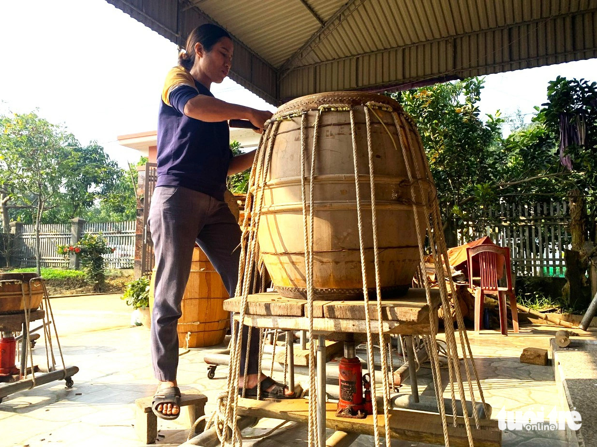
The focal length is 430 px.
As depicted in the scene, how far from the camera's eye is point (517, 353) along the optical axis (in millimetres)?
4074

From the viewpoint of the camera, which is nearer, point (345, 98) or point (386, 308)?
point (386, 308)

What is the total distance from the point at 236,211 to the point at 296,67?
3858 millimetres

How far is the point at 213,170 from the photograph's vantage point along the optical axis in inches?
81.1

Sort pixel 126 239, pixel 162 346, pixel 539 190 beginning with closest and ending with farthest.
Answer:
pixel 162 346, pixel 539 190, pixel 126 239

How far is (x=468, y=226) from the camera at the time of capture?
7.93 metres

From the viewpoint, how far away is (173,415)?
6.07ft

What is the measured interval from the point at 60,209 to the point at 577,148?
25535 millimetres

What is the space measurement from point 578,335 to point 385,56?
4021 mm

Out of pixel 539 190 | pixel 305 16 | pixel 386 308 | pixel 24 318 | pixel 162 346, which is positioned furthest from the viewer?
pixel 539 190

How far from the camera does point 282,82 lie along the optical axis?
19.1 feet

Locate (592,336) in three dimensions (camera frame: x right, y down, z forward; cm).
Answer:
(337, 129, 498)

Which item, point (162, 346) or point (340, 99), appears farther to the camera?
point (162, 346)

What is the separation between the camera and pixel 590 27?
4.25 meters

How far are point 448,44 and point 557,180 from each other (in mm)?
3728

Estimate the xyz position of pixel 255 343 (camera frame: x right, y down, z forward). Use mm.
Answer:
(-205, 571, 2062)

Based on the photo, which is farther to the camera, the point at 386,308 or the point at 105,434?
the point at 105,434

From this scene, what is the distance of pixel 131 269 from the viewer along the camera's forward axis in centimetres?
1515

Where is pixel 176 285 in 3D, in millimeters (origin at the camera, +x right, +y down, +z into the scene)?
(-545, 276, 1942)

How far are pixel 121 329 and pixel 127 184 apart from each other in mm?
27369

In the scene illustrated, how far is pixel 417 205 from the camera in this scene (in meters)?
1.46

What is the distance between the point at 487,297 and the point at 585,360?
143 inches

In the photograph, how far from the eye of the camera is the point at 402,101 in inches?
334
